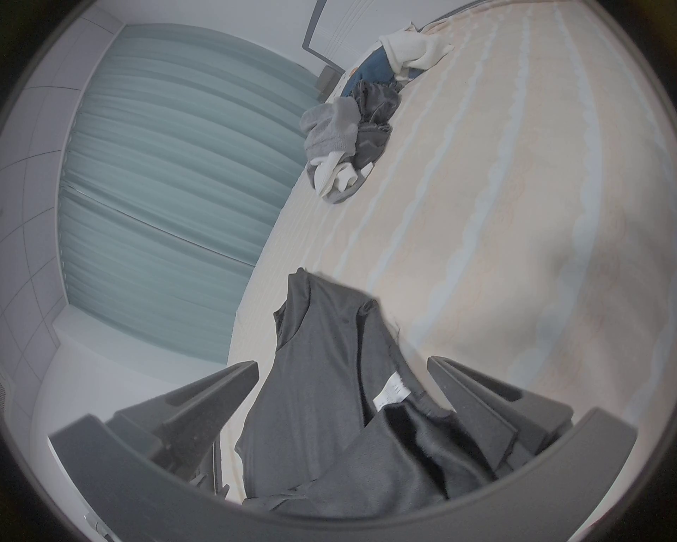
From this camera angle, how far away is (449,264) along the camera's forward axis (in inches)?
5.18

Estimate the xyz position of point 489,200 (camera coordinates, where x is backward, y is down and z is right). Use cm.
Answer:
(-11.3, -5.5, 11.9)

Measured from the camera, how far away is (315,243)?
38.1 centimetres

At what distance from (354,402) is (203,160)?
5.704ft

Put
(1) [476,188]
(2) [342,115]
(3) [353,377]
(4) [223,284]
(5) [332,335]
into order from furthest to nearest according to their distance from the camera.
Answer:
(4) [223,284] → (2) [342,115] → (5) [332,335] → (3) [353,377] → (1) [476,188]

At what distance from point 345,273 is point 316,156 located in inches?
8.57

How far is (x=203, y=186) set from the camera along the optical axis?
3.900 feet

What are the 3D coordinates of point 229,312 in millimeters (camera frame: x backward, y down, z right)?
(-1788, 456, -1183)

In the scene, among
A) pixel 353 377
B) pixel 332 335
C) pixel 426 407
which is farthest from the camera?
pixel 332 335

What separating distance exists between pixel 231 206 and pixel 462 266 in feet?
5.435

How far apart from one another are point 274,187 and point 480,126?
5.018 feet

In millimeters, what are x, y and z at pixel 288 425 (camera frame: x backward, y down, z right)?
(-222, 234, -75)

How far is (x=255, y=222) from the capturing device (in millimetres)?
1467

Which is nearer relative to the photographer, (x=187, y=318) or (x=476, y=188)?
(x=476, y=188)

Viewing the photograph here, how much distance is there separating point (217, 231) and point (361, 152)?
1566 millimetres

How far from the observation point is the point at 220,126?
1019 mm

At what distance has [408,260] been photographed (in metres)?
0.168

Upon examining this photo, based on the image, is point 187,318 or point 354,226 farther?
point 187,318

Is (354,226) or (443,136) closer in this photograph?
(443,136)

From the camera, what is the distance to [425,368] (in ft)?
0.389

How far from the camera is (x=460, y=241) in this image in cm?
12.8

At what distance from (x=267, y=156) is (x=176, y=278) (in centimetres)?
141.4

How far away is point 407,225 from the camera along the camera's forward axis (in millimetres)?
184
